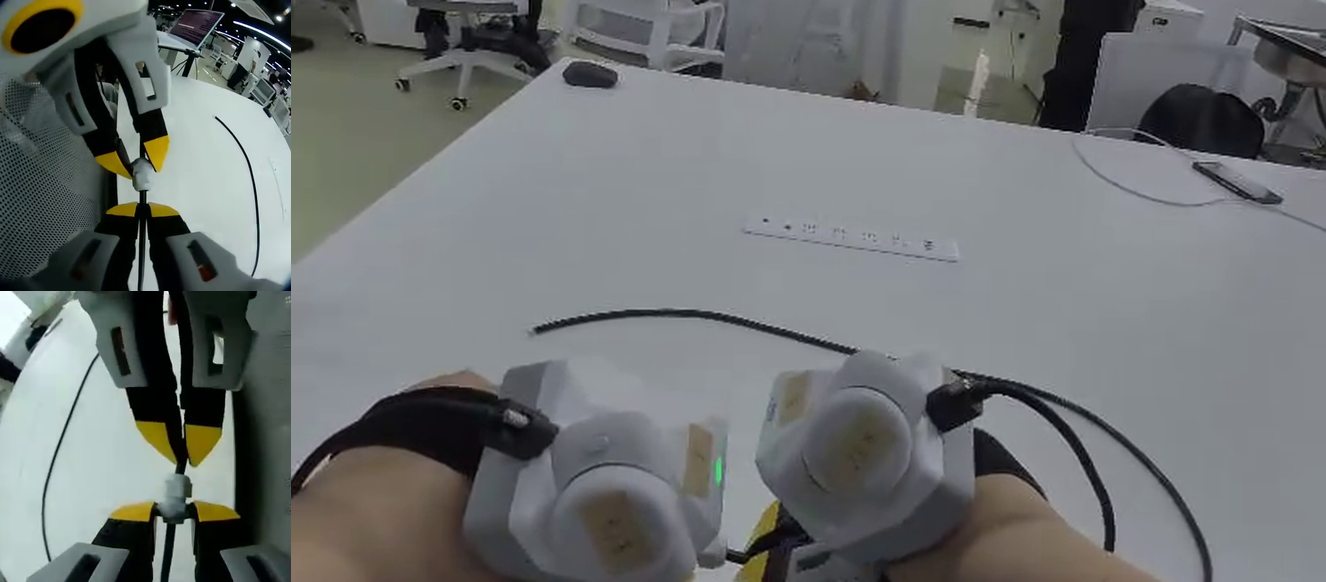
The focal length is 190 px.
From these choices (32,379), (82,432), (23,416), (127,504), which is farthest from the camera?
(32,379)

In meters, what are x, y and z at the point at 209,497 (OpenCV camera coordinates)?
(0.072, 0.073, 0.202)

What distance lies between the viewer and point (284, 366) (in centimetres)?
19.7

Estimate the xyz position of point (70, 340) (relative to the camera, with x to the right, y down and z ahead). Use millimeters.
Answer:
(-310, -367, 637)

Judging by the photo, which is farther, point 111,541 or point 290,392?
point 290,392

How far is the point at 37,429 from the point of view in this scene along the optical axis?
493 millimetres

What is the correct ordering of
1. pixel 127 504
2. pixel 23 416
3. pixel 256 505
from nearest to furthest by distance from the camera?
pixel 256 505 → pixel 127 504 → pixel 23 416

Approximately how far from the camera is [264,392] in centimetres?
20.5

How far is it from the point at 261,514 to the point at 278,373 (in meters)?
0.187

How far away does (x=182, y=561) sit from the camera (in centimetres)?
18.9

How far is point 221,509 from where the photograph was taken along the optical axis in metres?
0.090

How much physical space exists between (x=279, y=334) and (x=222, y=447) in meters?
0.213

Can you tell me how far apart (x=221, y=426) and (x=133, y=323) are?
67mm

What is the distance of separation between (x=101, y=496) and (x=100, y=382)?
241 mm

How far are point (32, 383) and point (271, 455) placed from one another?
2.832 ft

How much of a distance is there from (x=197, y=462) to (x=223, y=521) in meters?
0.046

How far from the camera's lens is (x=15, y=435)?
600 millimetres

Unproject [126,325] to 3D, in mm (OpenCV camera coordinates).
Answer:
(-10, -51, 77)

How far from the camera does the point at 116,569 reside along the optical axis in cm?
5.6

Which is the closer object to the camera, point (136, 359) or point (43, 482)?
point (136, 359)

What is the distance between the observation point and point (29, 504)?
39.9 cm

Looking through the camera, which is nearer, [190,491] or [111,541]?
[111,541]

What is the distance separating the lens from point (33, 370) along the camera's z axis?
0.781 metres
